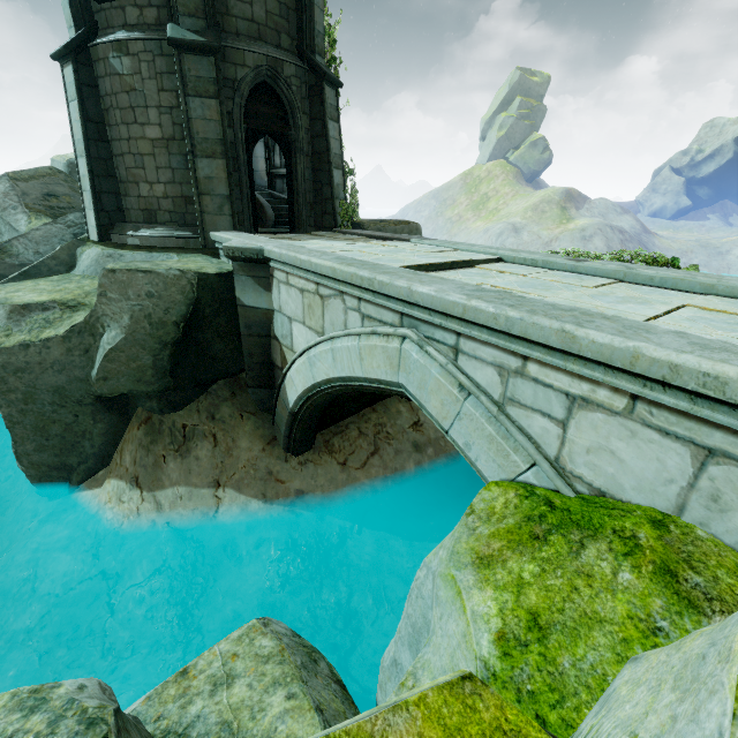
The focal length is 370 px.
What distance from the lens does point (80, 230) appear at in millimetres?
10992

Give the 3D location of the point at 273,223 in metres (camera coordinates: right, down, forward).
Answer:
(-3.31, -5.08, 12.84)

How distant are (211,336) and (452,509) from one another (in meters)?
6.63

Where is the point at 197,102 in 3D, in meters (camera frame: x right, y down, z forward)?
(-3.85, -6.01, 8.30)

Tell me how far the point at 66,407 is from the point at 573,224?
4708 cm

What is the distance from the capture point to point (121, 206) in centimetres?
1002

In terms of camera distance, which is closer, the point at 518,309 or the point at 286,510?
the point at 518,309

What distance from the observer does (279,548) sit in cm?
738

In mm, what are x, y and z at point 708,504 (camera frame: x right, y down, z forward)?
(2132, 851, 2316)

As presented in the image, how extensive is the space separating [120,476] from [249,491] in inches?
106

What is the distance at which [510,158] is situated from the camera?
5891cm

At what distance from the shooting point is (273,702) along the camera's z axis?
11.9 ft

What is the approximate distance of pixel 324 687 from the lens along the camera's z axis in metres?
3.98

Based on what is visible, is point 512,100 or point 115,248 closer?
point 115,248

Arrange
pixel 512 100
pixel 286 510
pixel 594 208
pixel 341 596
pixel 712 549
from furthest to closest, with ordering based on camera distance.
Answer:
pixel 512 100 > pixel 594 208 > pixel 286 510 > pixel 341 596 > pixel 712 549

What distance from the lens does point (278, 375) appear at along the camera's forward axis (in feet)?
25.8

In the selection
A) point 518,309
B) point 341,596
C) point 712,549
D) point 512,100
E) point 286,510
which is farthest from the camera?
point 512,100

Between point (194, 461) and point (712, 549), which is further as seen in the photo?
point (194, 461)

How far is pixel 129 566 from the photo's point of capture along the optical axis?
23.0 feet

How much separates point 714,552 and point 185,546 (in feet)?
26.1

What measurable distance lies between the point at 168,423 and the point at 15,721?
6.04 meters

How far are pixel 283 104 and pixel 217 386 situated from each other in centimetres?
755

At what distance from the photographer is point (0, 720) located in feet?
7.77
